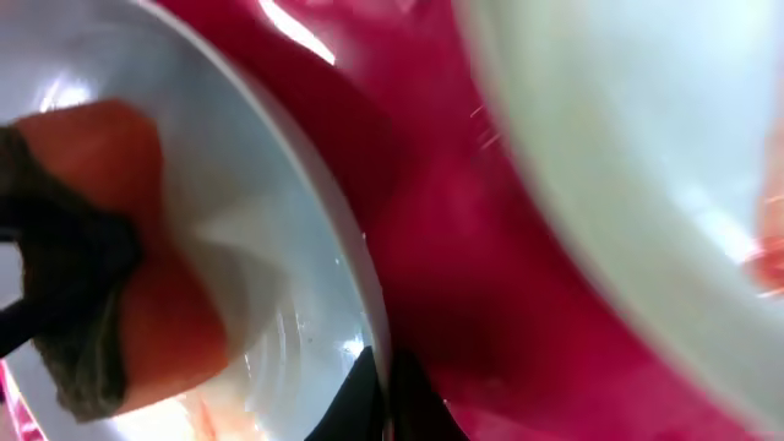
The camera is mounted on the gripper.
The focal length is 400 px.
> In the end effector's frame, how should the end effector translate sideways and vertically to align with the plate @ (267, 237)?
1.2 in left; 1.0 in up
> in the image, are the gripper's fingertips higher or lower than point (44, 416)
higher
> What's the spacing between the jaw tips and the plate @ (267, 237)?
1.7 in
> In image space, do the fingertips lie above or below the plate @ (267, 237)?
below
